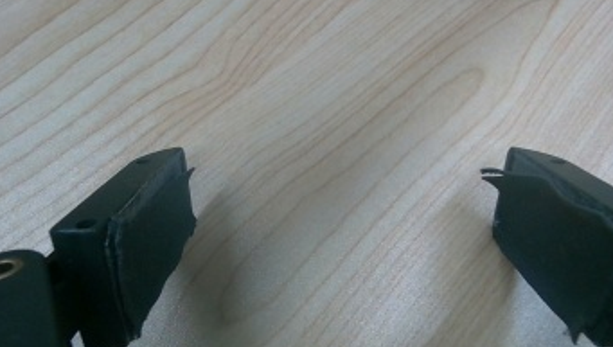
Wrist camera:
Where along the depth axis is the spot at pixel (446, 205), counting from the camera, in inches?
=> Approx. 4.1 inches
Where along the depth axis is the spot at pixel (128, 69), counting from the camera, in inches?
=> Approx. 4.9 inches
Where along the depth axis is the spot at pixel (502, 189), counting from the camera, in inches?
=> Approx. 3.5 inches
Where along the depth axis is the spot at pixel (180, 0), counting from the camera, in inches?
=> Approx. 5.3 inches
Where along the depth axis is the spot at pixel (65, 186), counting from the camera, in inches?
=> Approx. 4.3 inches
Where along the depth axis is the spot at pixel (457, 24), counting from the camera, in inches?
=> Approx. 5.1 inches
